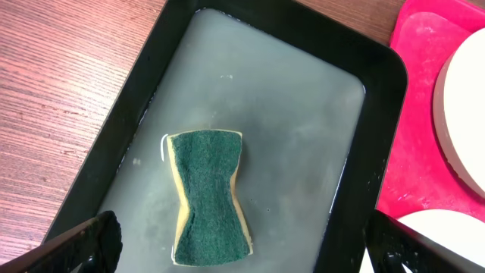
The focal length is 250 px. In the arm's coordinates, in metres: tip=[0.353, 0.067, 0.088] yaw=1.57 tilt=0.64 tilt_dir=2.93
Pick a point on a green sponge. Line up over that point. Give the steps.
Green sponge: pixel (213, 240)
Spot straight below the gripper: (224, 204)
Gap right in the picture ≈ -0.007 m
Gap up in the picture ≈ -0.022 m
Picture right, in the arm's axes = (cos(yaw), sin(yaw)) = (cos(1.57), sin(1.57)) = (0.001, 1.000)
Picture up, in the arm's axes = (-sin(yaw), cos(yaw)) = (-1.000, 0.001)
Move = gap right × picture right + gap up × picture up = -0.007 × (0.001, 1.000) + (-0.022) × (-1.000, 0.001) = (0.022, -0.007) m
New position = tip + move = (0.353, 0.067) + (0.022, -0.007) = (0.375, 0.060) m
Length of the move = √(0.022² + (-0.007)²) = 0.023 m
Lined up before moving (within 0.02 m)? 0.023 ≥ 0.02, so no
